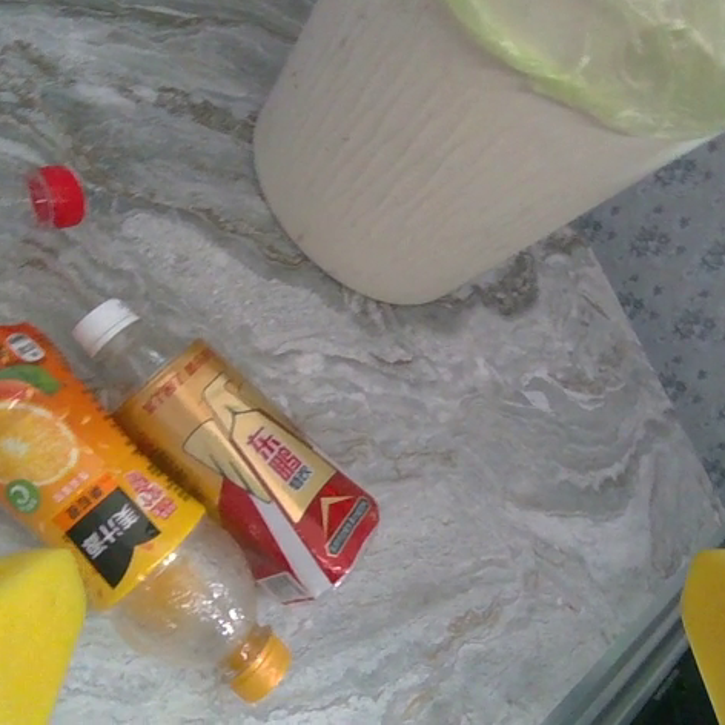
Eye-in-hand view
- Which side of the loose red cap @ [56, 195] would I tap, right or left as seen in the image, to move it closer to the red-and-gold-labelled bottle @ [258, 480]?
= left
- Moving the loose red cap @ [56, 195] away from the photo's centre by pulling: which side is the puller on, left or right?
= left
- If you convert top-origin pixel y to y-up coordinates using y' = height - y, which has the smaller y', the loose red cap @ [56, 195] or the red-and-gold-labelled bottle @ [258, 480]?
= the red-and-gold-labelled bottle
